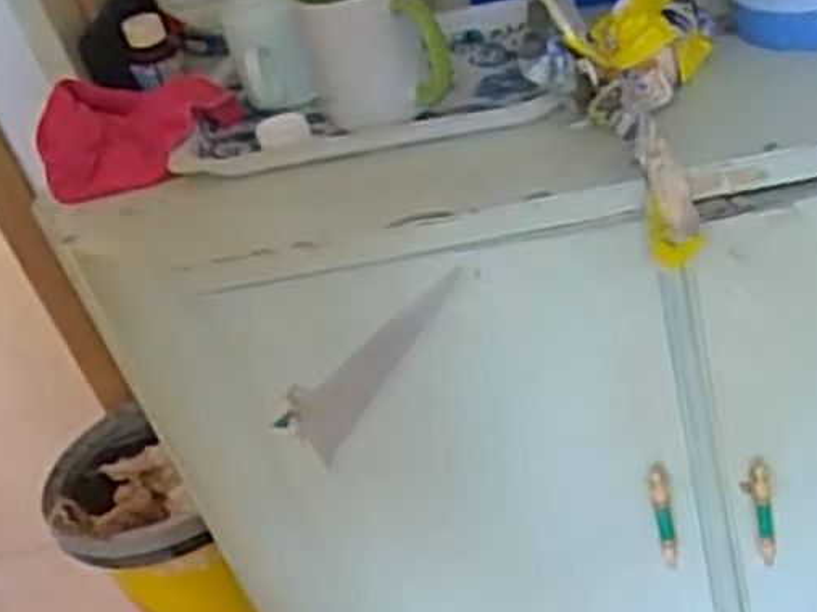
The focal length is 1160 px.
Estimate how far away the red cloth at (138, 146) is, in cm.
89.6
